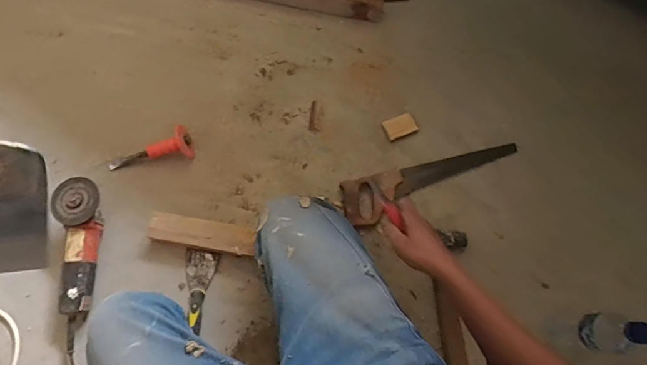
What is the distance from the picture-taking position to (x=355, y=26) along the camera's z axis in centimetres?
105.1

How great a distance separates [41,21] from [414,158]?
1.029 meters

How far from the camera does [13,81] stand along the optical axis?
951 mm

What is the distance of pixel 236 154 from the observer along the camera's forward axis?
0.940m

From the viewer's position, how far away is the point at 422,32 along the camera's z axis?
3.458ft

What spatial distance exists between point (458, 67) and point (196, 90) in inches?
29.54

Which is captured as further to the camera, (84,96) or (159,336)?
(84,96)

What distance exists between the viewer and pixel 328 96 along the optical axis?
1.010 m

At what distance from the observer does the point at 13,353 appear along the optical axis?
30.43 inches

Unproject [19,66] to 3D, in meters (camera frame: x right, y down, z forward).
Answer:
(-0.759, -0.291, 0.973)

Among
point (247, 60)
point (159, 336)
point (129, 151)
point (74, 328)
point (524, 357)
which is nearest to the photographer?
point (524, 357)

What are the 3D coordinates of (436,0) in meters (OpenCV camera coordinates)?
(0.311, -0.501, 1.130)

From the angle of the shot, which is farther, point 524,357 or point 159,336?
point 159,336

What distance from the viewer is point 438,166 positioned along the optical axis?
3.125 feet

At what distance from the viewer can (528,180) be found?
3.079 feet

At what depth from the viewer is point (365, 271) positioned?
624mm

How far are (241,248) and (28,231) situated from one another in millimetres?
417

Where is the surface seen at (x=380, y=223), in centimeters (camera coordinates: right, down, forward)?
(12.5, 9.0, 89.6)

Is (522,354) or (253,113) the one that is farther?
(253,113)

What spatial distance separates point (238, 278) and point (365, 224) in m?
0.299

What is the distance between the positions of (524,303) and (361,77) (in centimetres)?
63.3

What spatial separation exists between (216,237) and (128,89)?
45.3 cm

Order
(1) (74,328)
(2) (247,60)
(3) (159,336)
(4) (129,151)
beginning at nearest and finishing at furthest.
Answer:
(3) (159,336), (1) (74,328), (4) (129,151), (2) (247,60)
